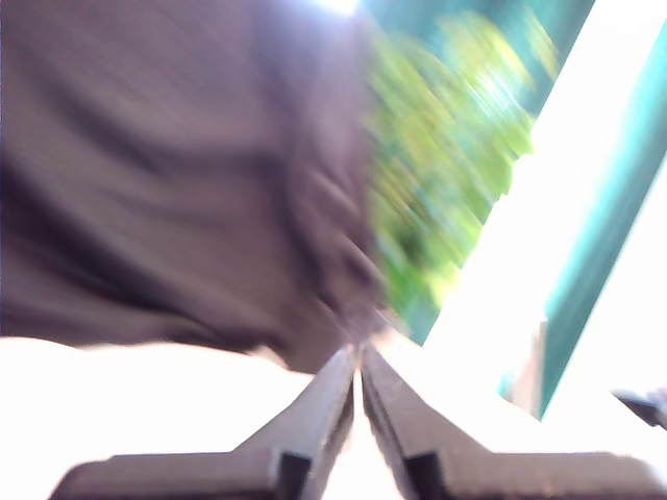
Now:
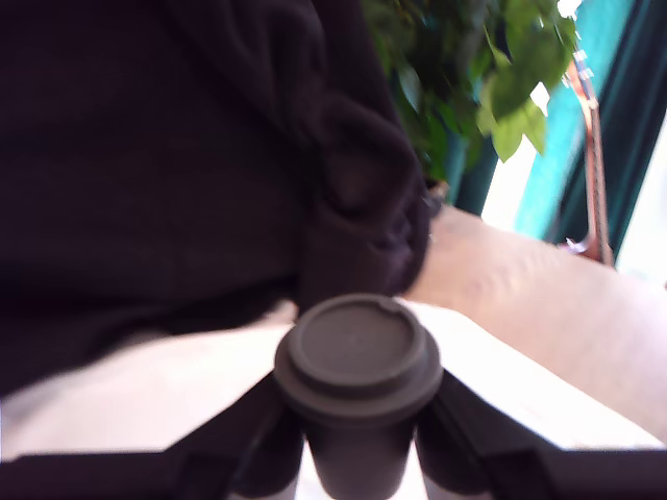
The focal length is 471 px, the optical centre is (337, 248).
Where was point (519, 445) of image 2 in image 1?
on the gripper
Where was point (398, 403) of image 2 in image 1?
moved
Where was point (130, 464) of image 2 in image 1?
on the gripper
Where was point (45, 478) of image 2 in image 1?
on the gripper
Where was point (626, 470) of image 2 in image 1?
on the gripper
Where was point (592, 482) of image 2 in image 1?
on the gripper
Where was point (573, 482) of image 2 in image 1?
on the gripper
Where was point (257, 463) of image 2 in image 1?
on the gripper
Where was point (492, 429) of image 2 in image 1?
on the gripper
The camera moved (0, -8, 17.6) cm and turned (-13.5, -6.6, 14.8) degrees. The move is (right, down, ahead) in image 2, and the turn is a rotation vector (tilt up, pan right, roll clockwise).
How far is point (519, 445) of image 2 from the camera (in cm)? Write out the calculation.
Match in image 1: it moves with the camera, so can't triangulate
Depth ≈ 7.7 cm
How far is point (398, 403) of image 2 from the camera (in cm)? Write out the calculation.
Match in image 1: it moved, so can't triangulate
Depth ≈ 8.2 cm
